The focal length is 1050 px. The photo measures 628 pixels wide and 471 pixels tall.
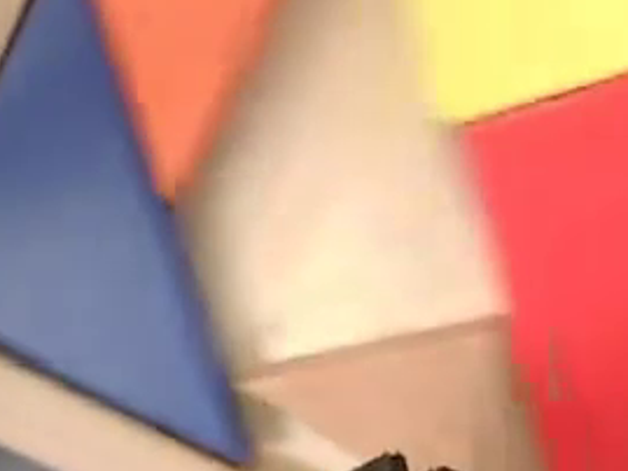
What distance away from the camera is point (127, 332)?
14.3cm

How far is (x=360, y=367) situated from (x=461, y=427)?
0.054ft

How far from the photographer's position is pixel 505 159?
0.438 feet

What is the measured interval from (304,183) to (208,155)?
1.3 cm

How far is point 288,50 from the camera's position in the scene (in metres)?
0.143

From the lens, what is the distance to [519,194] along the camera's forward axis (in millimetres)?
134

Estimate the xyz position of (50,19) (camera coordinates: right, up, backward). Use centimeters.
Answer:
(-3.1, 2.6, -13.8)

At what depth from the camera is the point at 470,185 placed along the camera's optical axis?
0.135 m

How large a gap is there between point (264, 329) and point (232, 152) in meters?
0.024

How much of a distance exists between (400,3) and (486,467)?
6.4cm

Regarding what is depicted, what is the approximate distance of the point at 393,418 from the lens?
14.7 cm

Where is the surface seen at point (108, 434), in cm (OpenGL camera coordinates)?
(-2.7, -2.7, -14.5)

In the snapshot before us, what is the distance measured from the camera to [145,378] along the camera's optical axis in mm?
143

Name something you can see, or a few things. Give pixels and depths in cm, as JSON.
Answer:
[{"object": "wooden tray", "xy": [33, 404], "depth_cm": 14.6}]

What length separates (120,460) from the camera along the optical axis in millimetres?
146
